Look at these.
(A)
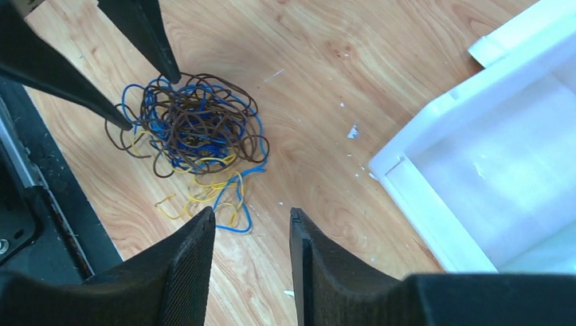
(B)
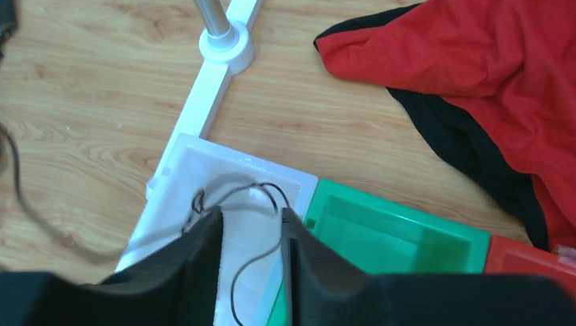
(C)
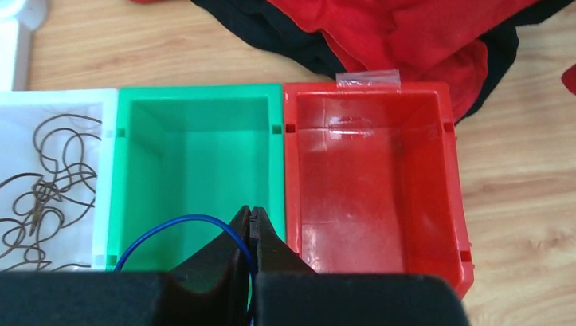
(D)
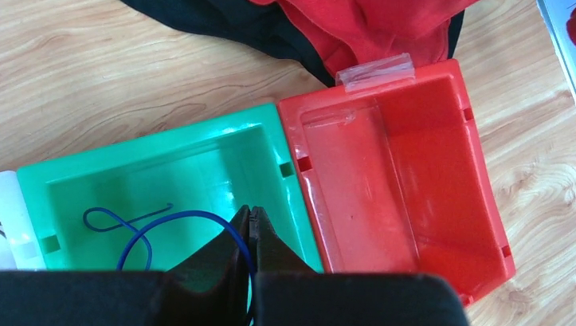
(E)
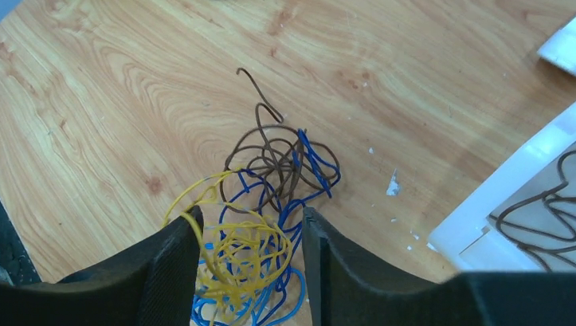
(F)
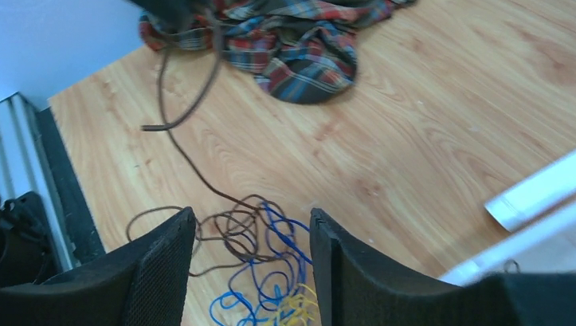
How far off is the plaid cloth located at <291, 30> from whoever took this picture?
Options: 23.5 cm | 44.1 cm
44.1 cm
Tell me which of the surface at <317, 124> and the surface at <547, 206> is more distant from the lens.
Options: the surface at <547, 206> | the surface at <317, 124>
the surface at <317, 124>
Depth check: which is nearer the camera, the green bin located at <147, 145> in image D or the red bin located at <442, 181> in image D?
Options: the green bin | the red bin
the green bin
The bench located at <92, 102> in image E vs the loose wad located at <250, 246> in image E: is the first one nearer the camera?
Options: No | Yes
No
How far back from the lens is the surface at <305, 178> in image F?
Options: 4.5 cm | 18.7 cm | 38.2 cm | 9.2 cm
38.2 cm
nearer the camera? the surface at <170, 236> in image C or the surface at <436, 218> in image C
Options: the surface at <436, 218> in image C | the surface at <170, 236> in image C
the surface at <436, 218> in image C
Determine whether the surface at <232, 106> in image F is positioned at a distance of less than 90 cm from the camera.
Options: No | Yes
Yes
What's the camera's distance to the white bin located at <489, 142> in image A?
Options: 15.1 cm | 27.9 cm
27.9 cm
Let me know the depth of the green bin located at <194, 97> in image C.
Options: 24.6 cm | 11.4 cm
24.6 cm
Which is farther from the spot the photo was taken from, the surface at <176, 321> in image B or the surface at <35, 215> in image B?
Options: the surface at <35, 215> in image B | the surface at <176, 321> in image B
the surface at <35, 215> in image B
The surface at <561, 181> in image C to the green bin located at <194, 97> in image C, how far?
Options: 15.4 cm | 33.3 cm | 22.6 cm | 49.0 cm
33.3 cm
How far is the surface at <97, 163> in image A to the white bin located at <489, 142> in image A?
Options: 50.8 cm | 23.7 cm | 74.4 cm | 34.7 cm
34.7 cm
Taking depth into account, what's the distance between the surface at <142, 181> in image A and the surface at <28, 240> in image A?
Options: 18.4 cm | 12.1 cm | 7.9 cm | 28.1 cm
12.1 cm
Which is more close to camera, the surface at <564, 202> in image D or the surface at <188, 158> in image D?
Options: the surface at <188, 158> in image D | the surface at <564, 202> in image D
the surface at <188, 158> in image D
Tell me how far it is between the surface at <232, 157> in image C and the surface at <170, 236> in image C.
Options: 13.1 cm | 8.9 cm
8.9 cm
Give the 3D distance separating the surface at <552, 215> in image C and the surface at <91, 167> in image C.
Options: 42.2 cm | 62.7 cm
42.2 cm
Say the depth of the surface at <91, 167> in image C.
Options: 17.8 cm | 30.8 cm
30.8 cm
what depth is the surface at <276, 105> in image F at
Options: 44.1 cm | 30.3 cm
44.1 cm
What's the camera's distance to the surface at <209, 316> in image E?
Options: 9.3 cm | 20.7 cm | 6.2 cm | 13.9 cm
20.7 cm
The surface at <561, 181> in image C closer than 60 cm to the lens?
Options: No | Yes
Yes
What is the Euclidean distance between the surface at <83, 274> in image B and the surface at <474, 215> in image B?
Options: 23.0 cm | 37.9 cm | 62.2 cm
37.9 cm
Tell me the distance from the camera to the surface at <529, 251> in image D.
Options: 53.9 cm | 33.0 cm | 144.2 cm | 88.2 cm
33.0 cm
